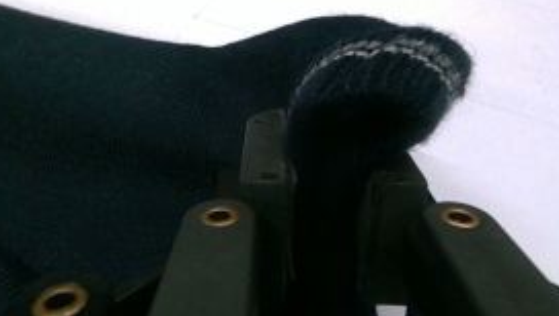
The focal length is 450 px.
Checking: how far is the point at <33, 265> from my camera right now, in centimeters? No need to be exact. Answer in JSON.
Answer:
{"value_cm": 13}
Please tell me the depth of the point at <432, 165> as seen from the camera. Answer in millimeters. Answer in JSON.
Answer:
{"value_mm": 180}
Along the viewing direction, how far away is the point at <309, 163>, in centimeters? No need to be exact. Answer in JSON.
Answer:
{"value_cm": 9}
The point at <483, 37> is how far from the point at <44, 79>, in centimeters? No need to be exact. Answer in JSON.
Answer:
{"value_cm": 21}
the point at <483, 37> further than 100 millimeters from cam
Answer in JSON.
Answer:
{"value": true}
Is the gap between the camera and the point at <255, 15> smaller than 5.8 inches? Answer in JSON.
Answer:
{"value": false}
